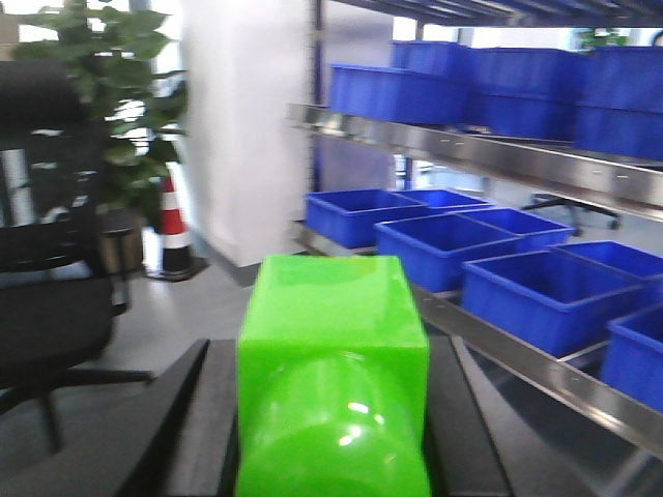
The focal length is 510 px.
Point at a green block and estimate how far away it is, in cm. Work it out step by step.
Pixel: (332, 312)
Edges: (237, 376), (427, 376)
Apparent size = 427 - 237 = 190 px
Physical size ≈ 3.1 cm
Depth = focal length × physical size / apparent size = 510 × 3.1 / 190 = 8.3 cm
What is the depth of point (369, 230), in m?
2.053
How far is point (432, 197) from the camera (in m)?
2.400
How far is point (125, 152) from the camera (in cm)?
221.0
